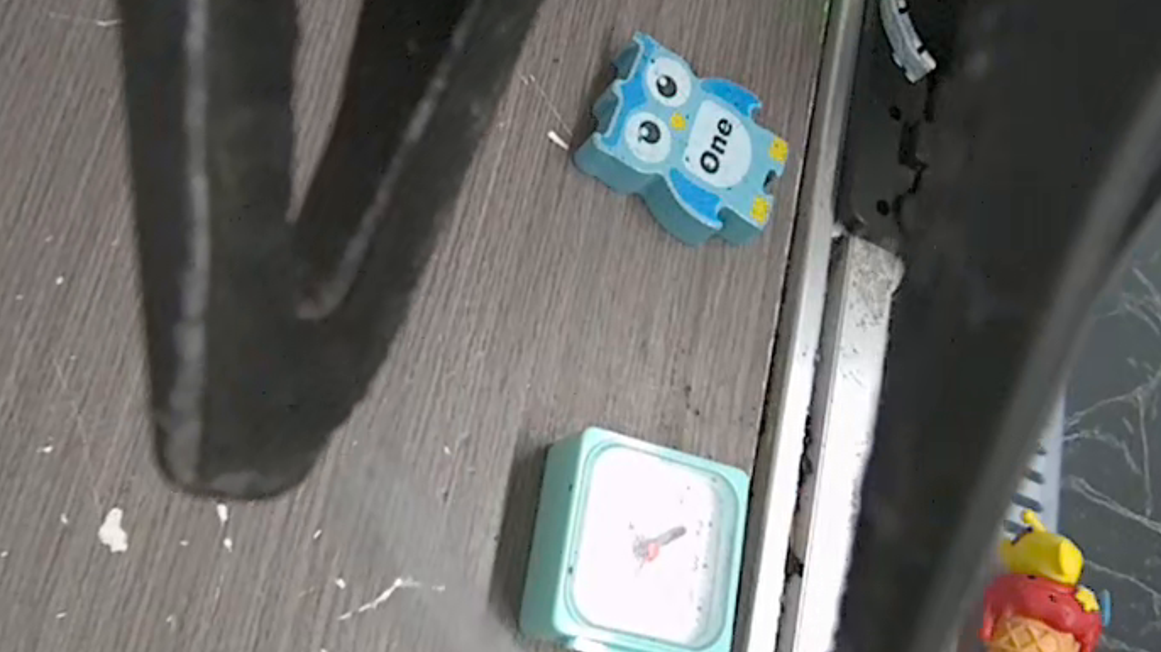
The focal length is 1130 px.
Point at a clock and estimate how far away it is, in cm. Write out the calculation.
Location: (638, 529)
Edge pixels: (534, 532), (739, 569)
Span in the image = √((739 − 534)² + (569 − 532)²) = 208 px
Physical span ≈ 6.7 cm
Depth = focal length × physical span ÷ span in the image = 1130 × 6.7 ÷ 208 = 36.4 cm
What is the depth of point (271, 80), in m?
0.075
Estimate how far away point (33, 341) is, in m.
0.314
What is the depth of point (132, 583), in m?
0.311
